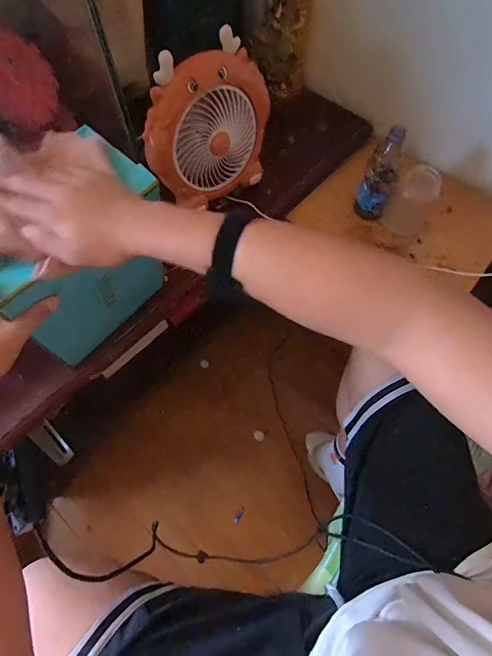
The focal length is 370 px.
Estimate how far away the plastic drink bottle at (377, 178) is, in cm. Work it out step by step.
Edge pixels: (402, 126), (362, 219)
True span ≈ 20.3 cm
Span in the image = √((402 - 362)² + (219 - 126)²) = 101 px
Distance from the camera = focal length · true span / span in the image = 370 · 20.3 / 101 = 74.4 cm
